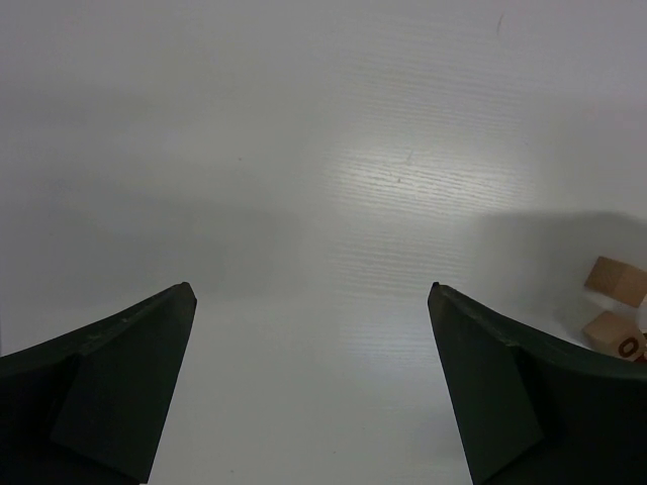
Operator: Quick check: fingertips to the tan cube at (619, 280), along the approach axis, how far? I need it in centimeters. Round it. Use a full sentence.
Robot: Ignoring sideways offset, the tan cube at (619, 280) is ahead of the fingertips along the gripper's axis by 10 cm.
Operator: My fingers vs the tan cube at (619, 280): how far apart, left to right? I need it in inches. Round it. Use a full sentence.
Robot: Measured sideways from the fingers, the position of the tan cube at (619, 280) is 10 in to the right.
